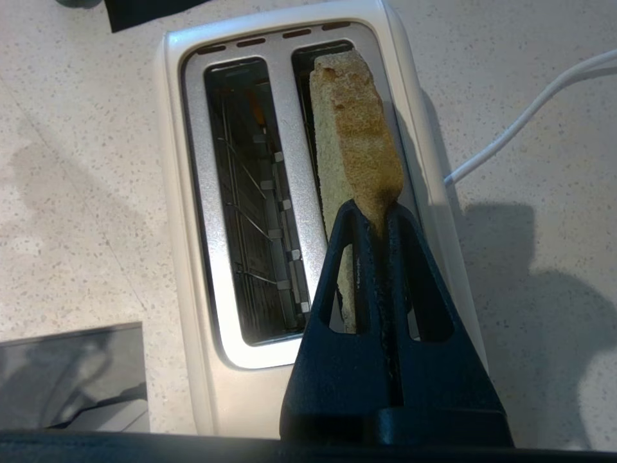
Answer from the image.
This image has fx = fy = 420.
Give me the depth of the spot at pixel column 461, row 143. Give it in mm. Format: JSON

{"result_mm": 345}

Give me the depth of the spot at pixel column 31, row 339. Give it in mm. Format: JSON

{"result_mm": 344}

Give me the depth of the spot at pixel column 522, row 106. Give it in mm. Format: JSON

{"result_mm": 346}

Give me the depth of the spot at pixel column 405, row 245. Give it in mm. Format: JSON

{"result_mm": 103}

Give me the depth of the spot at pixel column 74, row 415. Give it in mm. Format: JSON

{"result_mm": 332}

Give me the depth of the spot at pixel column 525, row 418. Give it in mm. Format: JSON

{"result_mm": 306}

